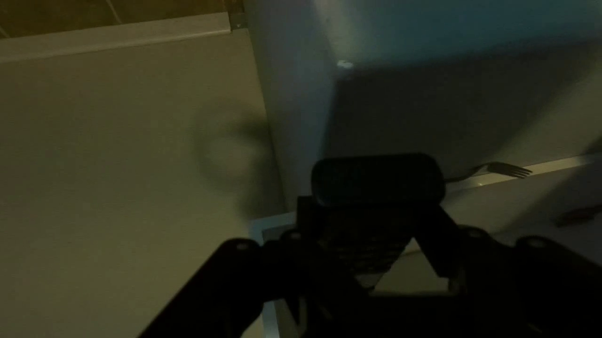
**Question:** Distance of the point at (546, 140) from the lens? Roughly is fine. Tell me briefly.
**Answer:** Estimated at 0.35 m.

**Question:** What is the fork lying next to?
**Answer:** The fork is next to the big grey-blue boxy shape, by a pale strip along its lower edge.

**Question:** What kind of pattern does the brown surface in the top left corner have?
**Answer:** It has a tile-like pattern with thin lighter lines running across it.

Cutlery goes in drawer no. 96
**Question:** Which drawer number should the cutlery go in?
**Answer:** The cutlery should go in drawer no. 96.

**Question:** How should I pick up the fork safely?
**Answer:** Grip it by the handle and keep the pointed tines facing away from you.

